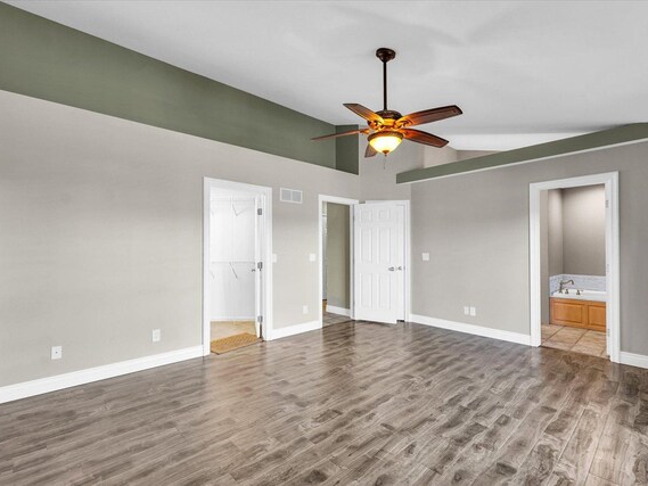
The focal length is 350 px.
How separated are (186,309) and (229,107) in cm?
273

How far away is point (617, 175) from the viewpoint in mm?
3946

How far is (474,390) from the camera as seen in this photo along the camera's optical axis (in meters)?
3.29

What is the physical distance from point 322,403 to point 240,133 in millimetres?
3695

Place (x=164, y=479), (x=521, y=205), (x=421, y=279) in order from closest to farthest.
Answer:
(x=164, y=479) → (x=521, y=205) → (x=421, y=279)

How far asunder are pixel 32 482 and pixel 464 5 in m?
4.13

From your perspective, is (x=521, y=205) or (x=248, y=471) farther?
(x=521, y=205)

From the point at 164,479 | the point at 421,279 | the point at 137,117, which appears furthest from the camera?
the point at 421,279

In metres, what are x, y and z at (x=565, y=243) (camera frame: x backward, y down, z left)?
(-6.42, 0.00, -4.54)

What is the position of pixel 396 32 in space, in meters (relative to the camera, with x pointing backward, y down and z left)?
(-2.94, -1.77, -0.62)

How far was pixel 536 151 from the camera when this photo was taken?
455 cm

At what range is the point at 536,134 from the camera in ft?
16.9

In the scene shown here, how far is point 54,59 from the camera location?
356cm

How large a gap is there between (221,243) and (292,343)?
2525 millimetres

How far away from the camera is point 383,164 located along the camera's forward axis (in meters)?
6.32

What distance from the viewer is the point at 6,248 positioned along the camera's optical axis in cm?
321

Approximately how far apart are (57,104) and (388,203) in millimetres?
4603

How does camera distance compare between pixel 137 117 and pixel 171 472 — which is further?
pixel 137 117

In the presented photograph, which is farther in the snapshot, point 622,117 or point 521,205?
point 521,205

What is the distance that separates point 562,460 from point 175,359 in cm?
385

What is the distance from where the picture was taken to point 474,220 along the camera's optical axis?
534cm

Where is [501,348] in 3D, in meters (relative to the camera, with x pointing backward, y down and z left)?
(-4.59, 1.41, -2.37)

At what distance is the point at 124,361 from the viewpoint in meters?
3.84
